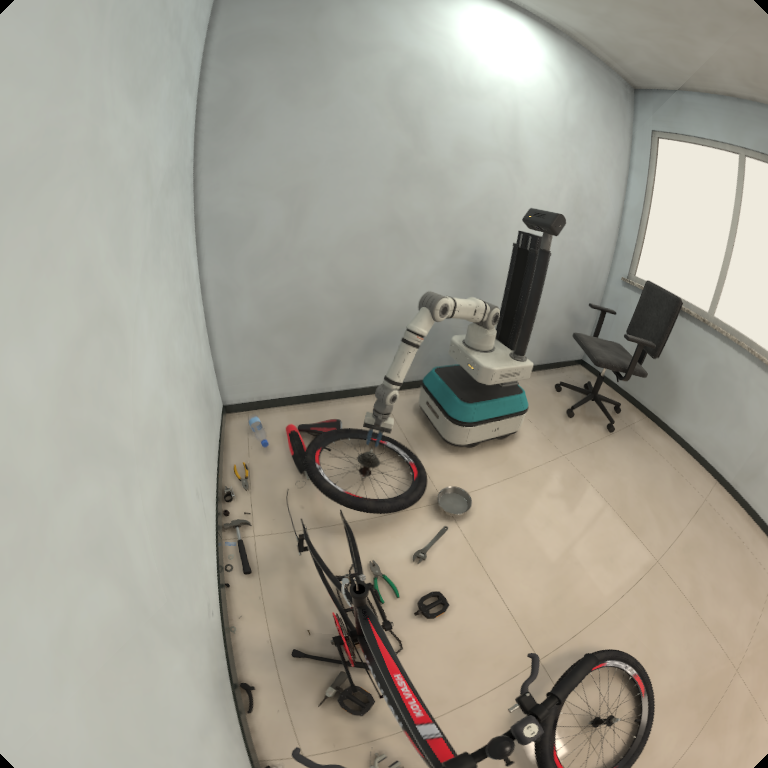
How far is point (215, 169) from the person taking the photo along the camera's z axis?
101.7 cm

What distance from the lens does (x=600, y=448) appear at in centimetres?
162.0

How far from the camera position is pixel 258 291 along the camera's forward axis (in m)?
1.390

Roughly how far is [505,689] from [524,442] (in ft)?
4.162

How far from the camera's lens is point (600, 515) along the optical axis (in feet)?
3.963

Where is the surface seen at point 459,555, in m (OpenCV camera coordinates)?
(0.286, 0.649, 1.075)

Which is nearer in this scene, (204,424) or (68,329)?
(68,329)

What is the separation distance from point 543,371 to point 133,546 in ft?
8.781

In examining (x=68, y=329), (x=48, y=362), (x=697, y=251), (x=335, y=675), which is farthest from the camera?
(x=697, y=251)

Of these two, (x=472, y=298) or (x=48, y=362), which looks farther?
(x=472, y=298)

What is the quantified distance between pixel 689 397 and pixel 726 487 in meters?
0.734

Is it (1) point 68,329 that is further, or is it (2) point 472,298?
(2) point 472,298

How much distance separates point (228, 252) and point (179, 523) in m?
1.124

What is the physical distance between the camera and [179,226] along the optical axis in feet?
2.937

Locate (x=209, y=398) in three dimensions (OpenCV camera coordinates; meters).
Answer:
(-0.800, 0.066, 1.323)

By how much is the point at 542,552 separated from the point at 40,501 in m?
1.468

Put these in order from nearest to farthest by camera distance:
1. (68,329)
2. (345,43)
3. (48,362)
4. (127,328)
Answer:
1. (48,362)
2. (68,329)
3. (127,328)
4. (345,43)

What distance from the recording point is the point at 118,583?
31.6 cm

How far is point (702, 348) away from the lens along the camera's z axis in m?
1.427

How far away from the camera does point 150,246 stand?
0.646m

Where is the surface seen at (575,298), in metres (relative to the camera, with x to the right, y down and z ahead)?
(1.482, -0.661, 2.121)

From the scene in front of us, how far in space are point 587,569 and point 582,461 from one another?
696mm

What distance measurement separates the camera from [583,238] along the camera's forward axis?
1840mm
